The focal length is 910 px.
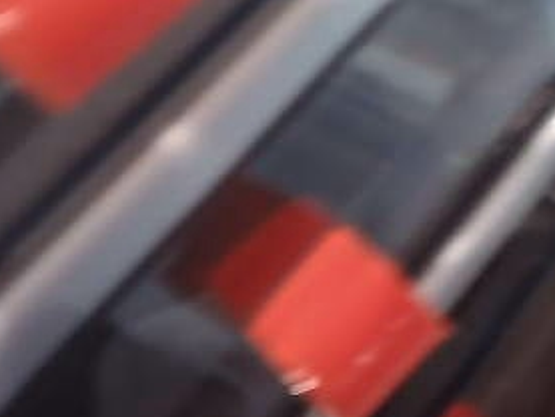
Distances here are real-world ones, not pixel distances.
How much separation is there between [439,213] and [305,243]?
2.8 centimetres

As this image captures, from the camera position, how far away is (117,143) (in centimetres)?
7.9

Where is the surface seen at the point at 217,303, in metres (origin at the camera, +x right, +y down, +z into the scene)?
(-0.006, 0.010, 0.095)

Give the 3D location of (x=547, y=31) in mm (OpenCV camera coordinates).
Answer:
(36, -23, 116)

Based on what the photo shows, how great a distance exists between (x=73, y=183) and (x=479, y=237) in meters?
0.057

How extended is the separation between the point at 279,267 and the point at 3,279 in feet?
0.092

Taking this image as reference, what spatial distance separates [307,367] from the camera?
0.303ft

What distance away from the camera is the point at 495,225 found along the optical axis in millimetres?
116

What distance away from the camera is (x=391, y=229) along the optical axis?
0.368 ft

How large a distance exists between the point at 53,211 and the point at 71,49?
0.014m

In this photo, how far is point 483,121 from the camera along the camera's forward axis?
115 millimetres

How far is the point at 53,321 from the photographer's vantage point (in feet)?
0.256

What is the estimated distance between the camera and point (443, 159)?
4.47 inches

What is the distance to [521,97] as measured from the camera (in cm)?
11.8

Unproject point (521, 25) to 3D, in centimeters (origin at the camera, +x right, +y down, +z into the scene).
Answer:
(3.1, -2.3, 11.2)

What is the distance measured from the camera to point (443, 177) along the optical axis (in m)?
0.115

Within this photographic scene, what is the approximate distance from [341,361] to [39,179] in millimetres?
35
